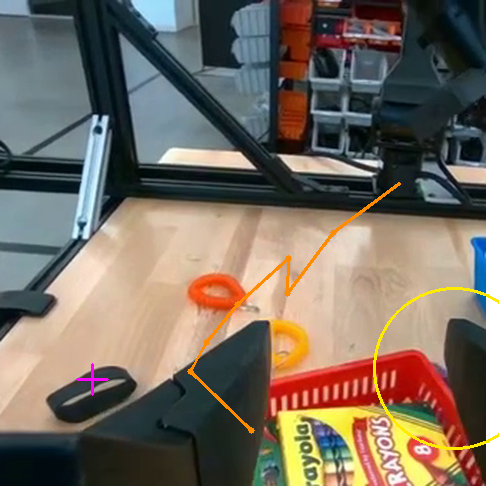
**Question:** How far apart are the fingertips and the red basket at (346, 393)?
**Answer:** Around 208 mm.

